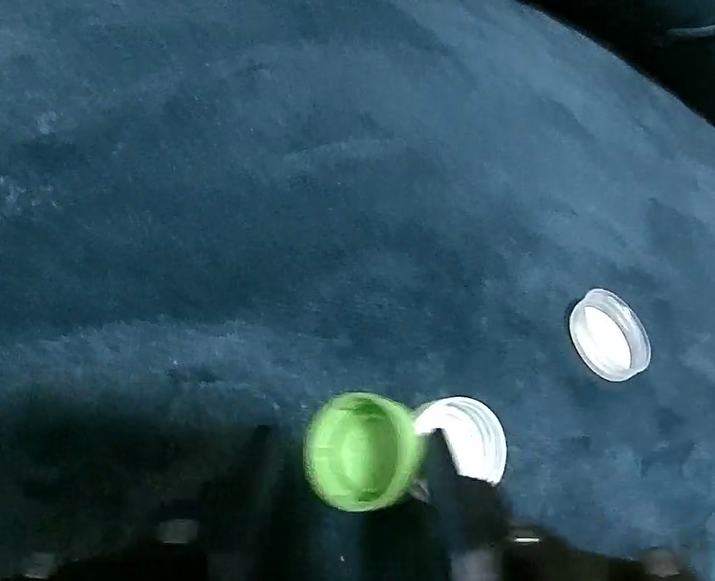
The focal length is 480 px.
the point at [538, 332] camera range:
17.6 cm
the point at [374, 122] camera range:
20.3 cm
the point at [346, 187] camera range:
17.7 cm
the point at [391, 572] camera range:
11.2 cm
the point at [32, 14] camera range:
17.2 cm
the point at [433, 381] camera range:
14.7 cm
